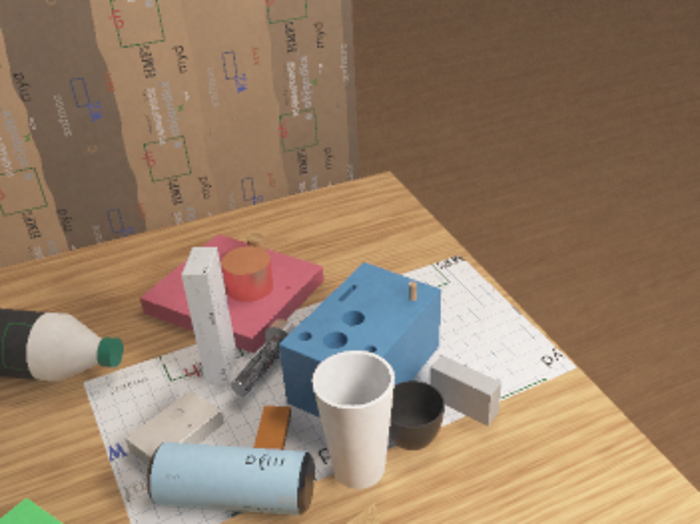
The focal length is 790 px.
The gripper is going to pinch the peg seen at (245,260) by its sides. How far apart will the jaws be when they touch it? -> 53 mm
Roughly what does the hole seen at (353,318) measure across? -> 22 mm
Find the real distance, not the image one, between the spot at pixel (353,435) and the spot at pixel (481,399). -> 150 mm
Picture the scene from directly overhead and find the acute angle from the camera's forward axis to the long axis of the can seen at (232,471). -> 79°
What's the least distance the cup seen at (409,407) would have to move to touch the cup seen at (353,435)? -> 7 mm
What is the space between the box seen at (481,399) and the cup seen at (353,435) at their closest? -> 82 mm
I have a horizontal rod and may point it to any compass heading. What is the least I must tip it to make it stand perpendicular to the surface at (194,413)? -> 89°
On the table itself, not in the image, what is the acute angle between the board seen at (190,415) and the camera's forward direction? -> 43°
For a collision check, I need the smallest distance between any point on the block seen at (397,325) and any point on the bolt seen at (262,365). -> 27 mm
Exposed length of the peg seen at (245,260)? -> 38 mm
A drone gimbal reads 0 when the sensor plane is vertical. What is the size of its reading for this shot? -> 36°
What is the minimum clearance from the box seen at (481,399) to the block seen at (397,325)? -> 27 mm
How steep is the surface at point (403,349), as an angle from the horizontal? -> 89°
